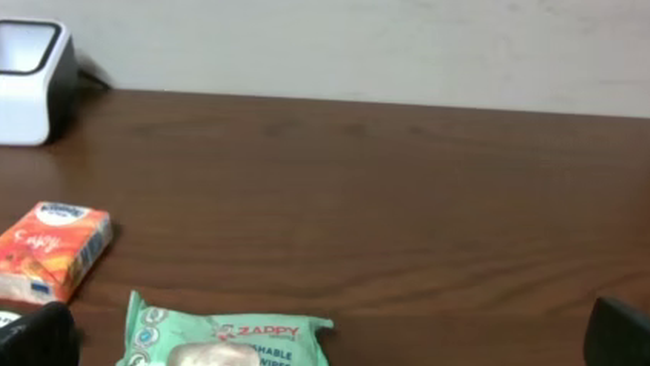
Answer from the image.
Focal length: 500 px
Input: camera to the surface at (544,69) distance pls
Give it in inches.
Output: Roughly 23.6 inches.
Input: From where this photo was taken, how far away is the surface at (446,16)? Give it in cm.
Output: Roughly 55.8 centimetres.
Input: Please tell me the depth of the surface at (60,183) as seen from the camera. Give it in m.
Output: Roughly 0.415 metres.
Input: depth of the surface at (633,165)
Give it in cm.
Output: Roughly 52.8 centimetres.
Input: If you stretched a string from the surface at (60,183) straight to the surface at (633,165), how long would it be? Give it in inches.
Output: Roughly 22.1 inches.
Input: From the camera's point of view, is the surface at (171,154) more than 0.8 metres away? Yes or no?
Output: No.
